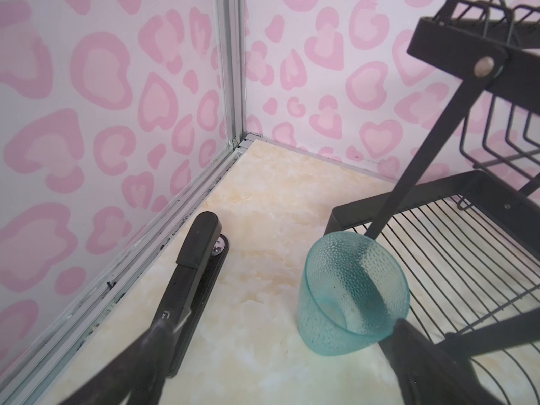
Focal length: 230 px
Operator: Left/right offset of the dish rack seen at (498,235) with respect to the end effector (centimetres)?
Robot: That's 33.5 centimetres right.
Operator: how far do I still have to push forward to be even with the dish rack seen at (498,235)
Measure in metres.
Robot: 0.219 metres or so.
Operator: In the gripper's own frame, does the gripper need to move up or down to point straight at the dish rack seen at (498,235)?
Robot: Go down.
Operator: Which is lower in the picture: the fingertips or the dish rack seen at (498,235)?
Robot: In the picture, the fingertips appear lower than the dish rack seen at (498,235).
